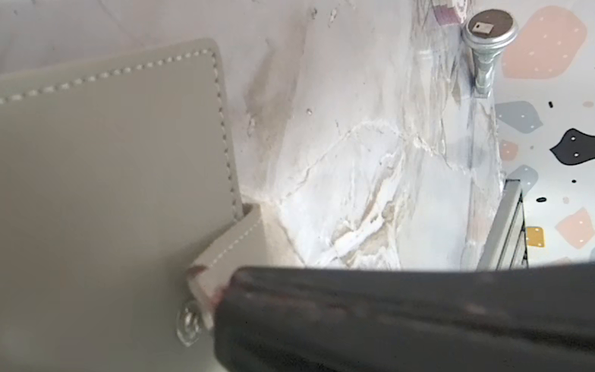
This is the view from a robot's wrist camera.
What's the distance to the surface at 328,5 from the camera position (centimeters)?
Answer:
about 20.3 cm
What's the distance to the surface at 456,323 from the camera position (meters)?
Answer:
about 0.073 m
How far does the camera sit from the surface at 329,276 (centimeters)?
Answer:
about 8.2 cm
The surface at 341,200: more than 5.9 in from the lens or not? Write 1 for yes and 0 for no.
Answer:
1
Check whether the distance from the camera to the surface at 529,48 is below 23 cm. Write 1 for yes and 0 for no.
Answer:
0
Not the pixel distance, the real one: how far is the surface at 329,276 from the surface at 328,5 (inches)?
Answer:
about 5.6 in
